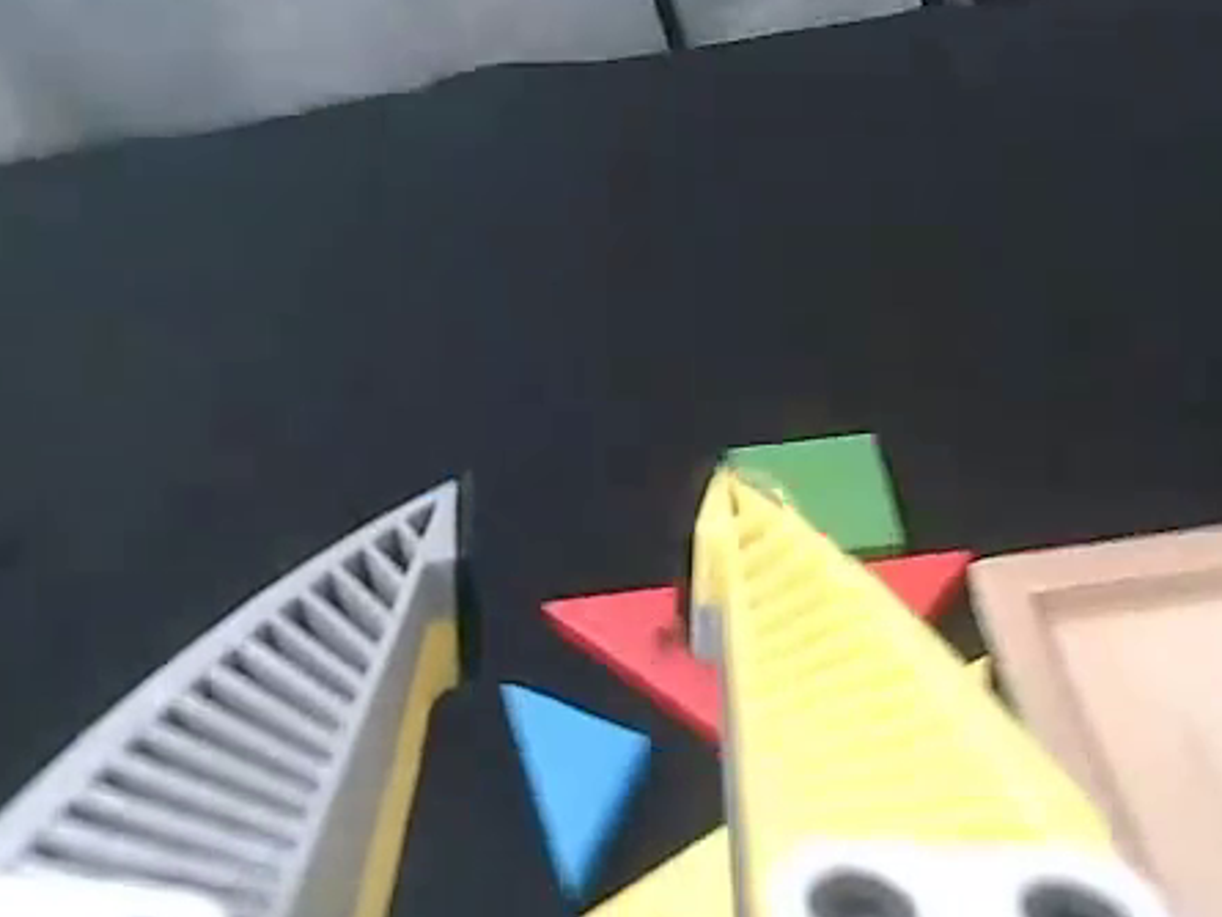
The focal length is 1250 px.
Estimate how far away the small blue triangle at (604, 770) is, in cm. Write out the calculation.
Physical size: about 2.4 cm
Edges: (530, 794), (646, 758)
Apparent size = sqrt((646 - 530)^2 + (794 - 758)^2) = 121 px
Distance from the camera = focal length * physical size / apparent size = 1250 * 2.4 / 121 = 24.8 cm
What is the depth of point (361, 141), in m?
0.463
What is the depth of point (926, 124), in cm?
40.6
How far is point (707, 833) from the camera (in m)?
0.245
